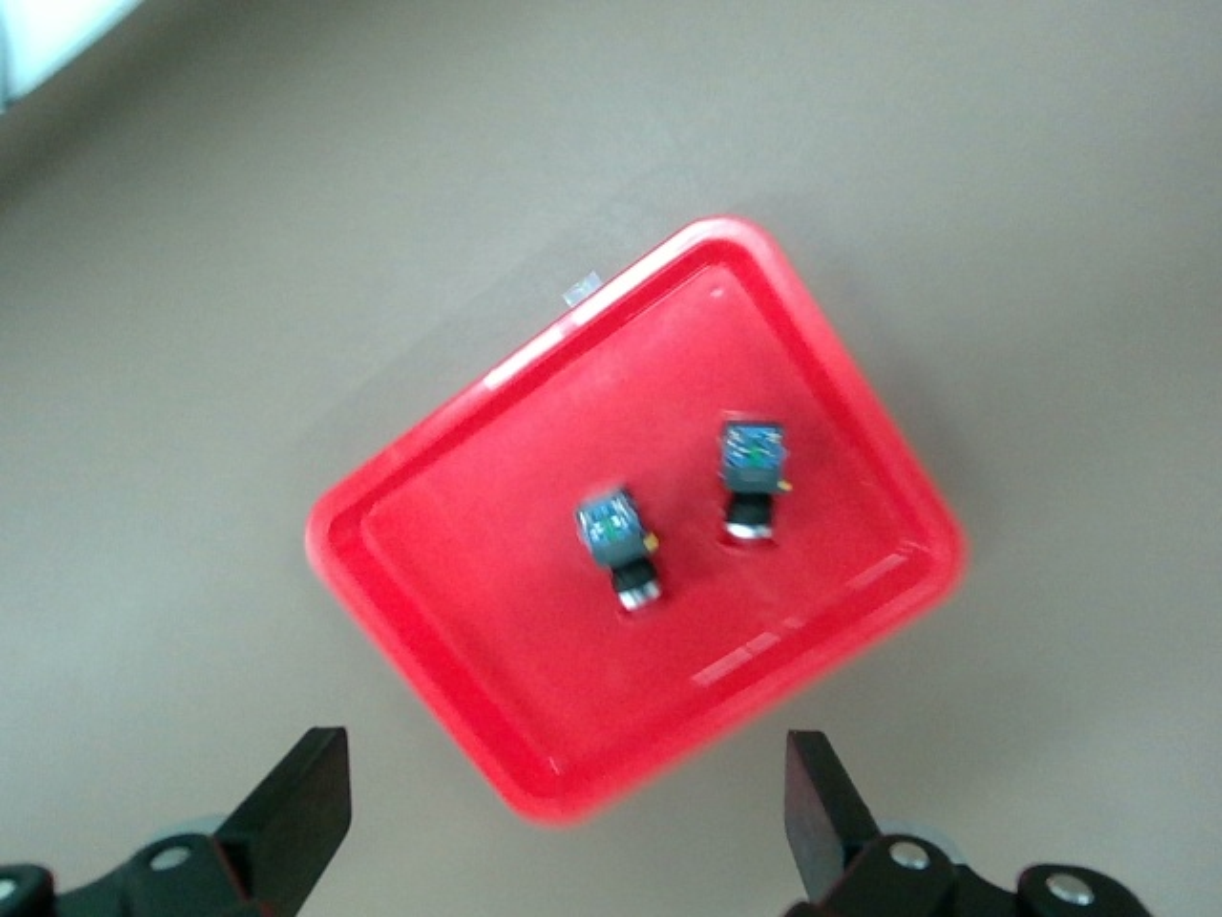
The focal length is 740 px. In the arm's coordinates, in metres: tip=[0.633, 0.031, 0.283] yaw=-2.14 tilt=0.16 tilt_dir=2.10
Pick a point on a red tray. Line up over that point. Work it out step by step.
Red tray: at (447, 545)
Where the gripper would land: (634, 459)
Error right in the picture ≈ -0.118 m
Error up in the picture ≈ -0.054 m
Picture right, in the arm's axes = (cos(yaw), sin(yaw)) = (cos(-2.14), sin(-2.14)) = (-0.539, -0.842)
Picture up, in the arm's axes = (-sin(yaw), cos(yaw)) = (0.842, -0.539)
Move = error right × picture right + error up × picture up = -0.118 × (-0.539, -0.842) + (-0.054) × (0.842, -0.539) = (0.018, 0.128) m
Goal = tip + move = (0.633, 0.031) + (0.018, 0.128) = (0.651, 0.159) m
Distance to move = √(0.018² + 0.128²) = 0.129 m
Already lined up (within 0.02 m)? 0.129 ≥ 0.02, so no
